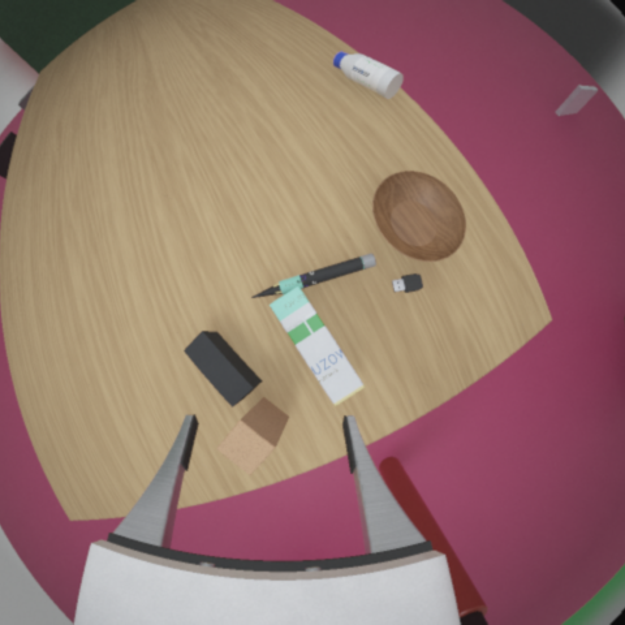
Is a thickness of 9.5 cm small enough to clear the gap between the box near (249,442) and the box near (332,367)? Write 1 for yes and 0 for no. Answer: 0
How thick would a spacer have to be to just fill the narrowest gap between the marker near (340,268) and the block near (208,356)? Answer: 5.3 cm
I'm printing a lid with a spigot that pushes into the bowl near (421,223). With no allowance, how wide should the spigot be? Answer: 10.6 cm
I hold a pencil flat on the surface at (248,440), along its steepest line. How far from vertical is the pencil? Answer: 90 deg
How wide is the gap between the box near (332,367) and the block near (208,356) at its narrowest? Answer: 5.5 cm
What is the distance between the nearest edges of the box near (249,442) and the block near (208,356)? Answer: 1.3 cm
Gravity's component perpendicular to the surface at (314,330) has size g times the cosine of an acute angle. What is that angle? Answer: 0 deg
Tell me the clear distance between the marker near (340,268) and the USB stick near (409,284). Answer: 2.4 cm
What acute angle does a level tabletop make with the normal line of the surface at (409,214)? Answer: 90 deg
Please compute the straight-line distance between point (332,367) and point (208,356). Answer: 11.6 cm
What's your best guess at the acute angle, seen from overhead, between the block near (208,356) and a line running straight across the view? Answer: 45 deg
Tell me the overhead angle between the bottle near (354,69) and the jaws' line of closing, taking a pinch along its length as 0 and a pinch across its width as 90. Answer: 44 deg
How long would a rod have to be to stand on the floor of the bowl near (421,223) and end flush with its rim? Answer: 2.6 cm
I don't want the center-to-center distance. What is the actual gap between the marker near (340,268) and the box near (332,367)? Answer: 0.6 cm
